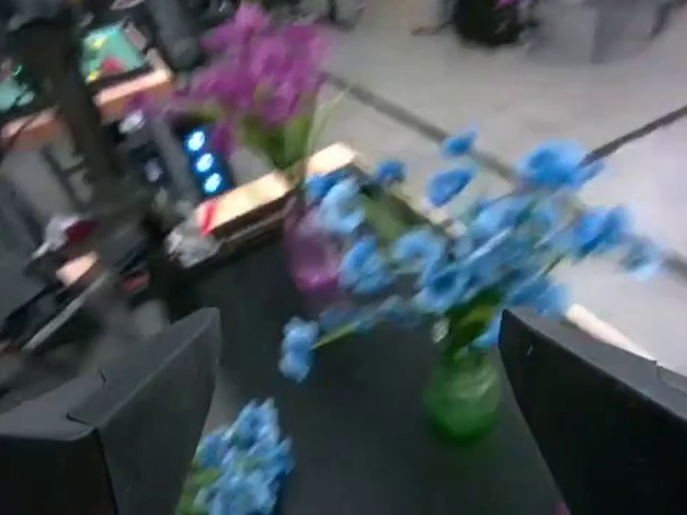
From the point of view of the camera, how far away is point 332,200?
32.1 centimetres

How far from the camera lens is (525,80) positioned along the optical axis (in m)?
2.903

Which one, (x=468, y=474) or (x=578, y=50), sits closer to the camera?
(x=468, y=474)

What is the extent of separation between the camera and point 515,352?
101 mm

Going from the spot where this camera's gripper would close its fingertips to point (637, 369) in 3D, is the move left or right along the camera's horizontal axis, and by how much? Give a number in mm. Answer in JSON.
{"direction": "right", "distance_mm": 40}

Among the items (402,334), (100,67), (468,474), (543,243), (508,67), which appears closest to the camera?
(543,243)

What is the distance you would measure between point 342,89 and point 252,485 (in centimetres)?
320.5

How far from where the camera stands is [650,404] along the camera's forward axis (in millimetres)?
66

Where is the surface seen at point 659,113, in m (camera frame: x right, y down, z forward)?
(1.589, -0.725, 2.363)

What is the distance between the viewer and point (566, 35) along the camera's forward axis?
3278 mm

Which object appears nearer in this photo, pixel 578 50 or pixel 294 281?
pixel 294 281

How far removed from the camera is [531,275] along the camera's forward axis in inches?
10.86

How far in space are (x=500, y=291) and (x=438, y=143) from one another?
7.692ft

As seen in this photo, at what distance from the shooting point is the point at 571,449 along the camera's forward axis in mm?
84

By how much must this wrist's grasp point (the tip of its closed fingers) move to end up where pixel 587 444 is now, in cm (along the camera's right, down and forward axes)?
(3.4, 1.4, -3.0)

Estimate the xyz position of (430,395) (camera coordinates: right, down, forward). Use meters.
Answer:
(0.082, 0.132, 0.448)

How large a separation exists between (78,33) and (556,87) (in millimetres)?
2844

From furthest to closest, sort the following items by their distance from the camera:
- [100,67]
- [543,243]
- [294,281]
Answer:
[100,67] > [294,281] > [543,243]

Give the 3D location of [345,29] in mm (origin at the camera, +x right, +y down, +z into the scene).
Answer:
(18, -2158, 4353)

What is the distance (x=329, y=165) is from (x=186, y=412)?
31.80 inches

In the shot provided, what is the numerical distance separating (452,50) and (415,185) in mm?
1772

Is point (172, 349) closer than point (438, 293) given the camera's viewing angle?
Yes

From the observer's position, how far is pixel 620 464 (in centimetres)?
7.3

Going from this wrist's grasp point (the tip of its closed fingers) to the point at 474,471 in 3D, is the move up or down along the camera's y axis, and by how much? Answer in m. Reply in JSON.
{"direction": "down", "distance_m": 0.182}

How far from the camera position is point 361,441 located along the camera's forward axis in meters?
0.477

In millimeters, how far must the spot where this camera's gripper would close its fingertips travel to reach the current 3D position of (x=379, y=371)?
442

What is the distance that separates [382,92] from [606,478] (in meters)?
3.284
